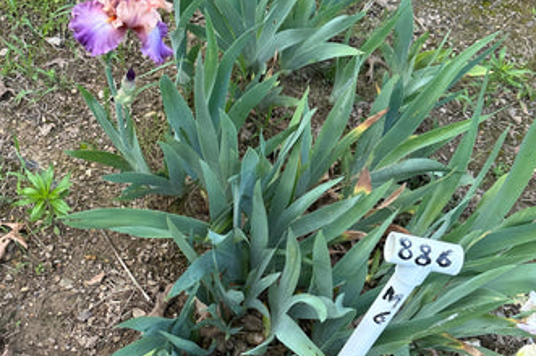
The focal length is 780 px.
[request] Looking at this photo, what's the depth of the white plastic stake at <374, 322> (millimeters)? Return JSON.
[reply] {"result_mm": 771}
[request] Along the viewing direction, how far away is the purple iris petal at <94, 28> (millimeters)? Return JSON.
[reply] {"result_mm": 885}
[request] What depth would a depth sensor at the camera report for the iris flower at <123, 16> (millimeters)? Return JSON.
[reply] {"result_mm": 878}
